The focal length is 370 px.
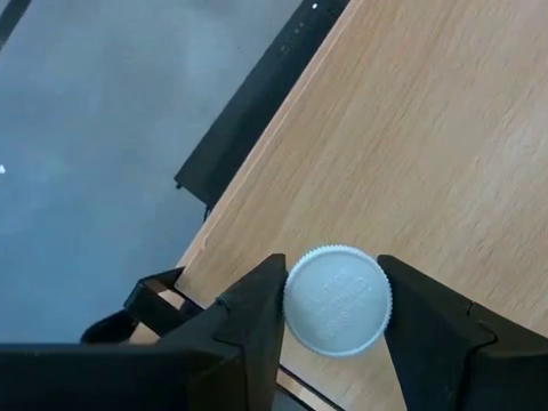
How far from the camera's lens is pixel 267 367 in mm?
74

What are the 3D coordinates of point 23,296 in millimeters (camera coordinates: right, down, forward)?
(-225, 82, 349)

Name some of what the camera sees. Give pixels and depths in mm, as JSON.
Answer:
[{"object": "white-capped medicine bottle", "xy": [335, 299], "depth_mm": 86}]

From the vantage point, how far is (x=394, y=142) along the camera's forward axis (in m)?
0.14

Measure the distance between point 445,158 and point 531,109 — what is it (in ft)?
0.12

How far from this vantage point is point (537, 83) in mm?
133

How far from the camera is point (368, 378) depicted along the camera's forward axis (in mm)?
142

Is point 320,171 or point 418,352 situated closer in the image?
point 418,352

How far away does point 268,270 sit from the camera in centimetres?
9.2

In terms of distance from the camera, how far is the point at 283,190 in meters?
0.15

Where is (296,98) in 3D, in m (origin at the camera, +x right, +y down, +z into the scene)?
(0.009, -0.044, 0.153)

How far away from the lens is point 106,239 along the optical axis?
13.24 inches

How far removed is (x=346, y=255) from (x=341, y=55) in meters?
0.10

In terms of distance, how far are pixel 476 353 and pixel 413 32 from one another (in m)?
0.13

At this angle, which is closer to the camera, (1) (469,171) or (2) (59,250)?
(1) (469,171)

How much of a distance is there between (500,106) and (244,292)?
0.403 ft

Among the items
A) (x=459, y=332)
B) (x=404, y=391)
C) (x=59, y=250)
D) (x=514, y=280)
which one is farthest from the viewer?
(x=59, y=250)

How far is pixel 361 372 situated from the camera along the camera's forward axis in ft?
0.47
